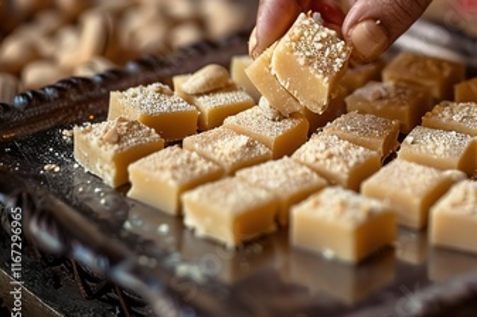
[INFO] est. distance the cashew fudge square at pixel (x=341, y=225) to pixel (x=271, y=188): 28 mm
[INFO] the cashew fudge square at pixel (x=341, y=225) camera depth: 369 mm
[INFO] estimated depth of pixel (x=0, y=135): 431 mm
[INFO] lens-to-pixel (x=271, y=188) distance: 388 mm
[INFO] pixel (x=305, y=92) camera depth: 420 mm
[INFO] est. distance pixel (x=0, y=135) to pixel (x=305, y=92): 91 mm
